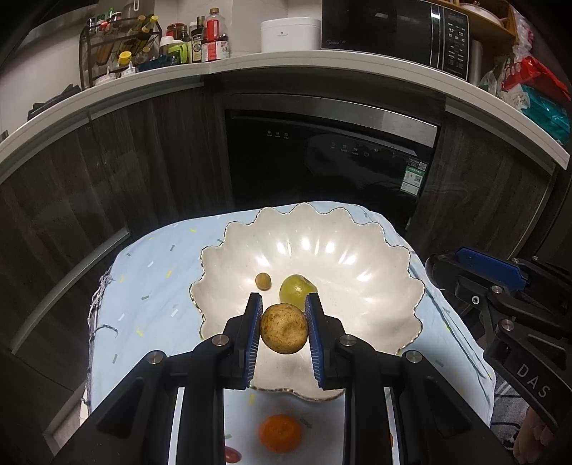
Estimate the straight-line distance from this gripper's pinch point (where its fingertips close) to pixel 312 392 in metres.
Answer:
0.11

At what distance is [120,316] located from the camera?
0.841 ft

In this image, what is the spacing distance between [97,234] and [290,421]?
1.938 ft

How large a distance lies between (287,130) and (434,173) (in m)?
0.37

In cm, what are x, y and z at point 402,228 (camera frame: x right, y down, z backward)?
(30.3, -3.9, -50.1)

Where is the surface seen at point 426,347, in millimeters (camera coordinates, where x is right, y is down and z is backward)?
(196, 143, -228)

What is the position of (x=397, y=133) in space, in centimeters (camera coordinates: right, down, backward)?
(24.0, -23.1, -37.5)

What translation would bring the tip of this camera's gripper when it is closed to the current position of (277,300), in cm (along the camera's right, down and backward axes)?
(-0.7, 4.3, -16.3)

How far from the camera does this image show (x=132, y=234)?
1.731ft

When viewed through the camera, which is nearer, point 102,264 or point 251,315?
point 251,315

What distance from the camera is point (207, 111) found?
56.9 centimetres

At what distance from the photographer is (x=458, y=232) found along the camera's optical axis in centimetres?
40.6

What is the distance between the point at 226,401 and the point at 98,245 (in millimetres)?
522

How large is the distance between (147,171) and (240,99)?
33.2cm

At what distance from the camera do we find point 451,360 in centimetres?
20.4

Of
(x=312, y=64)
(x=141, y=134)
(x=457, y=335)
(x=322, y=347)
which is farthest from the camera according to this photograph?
(x=141, y=134)

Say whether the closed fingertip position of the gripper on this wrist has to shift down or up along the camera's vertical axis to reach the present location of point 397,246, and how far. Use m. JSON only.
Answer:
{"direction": "up", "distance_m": 0.030}

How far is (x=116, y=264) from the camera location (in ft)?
1.08

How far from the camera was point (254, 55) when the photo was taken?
386mm

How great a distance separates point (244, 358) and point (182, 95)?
66.5 cm

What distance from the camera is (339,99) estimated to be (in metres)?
0.40

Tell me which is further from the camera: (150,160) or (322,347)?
(150,160)

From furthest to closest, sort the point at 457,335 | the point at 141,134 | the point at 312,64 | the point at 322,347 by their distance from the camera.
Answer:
the point at 141,134 > the point at 312,64 > the point at 457,335 > the point at 322,347

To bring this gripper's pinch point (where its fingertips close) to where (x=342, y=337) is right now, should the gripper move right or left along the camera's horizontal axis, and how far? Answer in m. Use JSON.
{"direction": "right", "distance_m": 0.024}

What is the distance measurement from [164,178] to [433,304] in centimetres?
70.5

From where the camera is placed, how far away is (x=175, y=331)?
25.5 centimetres

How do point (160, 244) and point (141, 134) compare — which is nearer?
point (160, 244)
